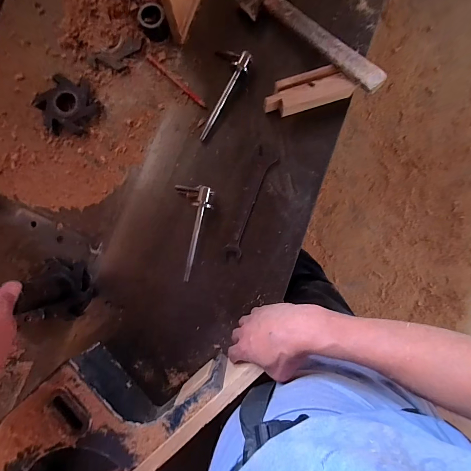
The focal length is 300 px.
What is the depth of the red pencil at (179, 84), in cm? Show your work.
Edge pixels: (146, 54), (206, 107)
Actual size across the view ≈ 14.8 cm
Size in the image = √((206 - 146)² + (107 - 54)²) = 80 px
Distance = focal length × actual size / size in the image = 300 × 14.8 / 80 = 55.5 cm
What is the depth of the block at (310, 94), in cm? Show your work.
Edge pixels: (263, 108), (352, 82)
Actual size across the view ≈ 16.3 cm
Size in the image = √((352 - 263)² + (108 - 82)²) = 93 px
Distance = focal length × actual size / size in the image = 300 × 16.3 / 93 = 52.6 cm
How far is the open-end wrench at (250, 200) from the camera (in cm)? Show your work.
Edge pixels: (267, 144), (228, 260)
Actual size across the view ≈ 21.6 cm
Size in the image = √((267 - 228)² + (260 - 144)²) = 122 px
Distance = focal length × actual size / size in the image = 300 × 21.6 / 122 = 53.1 cm
